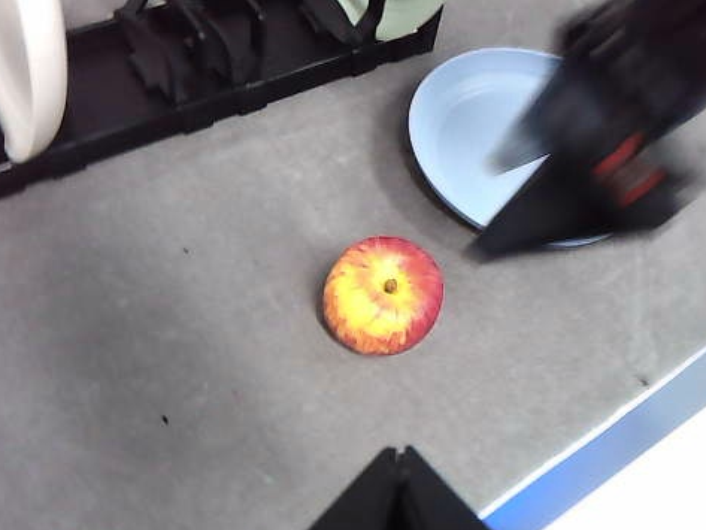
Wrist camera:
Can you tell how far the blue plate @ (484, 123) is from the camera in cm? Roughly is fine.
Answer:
56
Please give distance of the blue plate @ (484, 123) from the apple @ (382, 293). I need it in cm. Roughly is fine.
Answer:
21
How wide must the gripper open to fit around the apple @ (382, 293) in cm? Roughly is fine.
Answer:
8
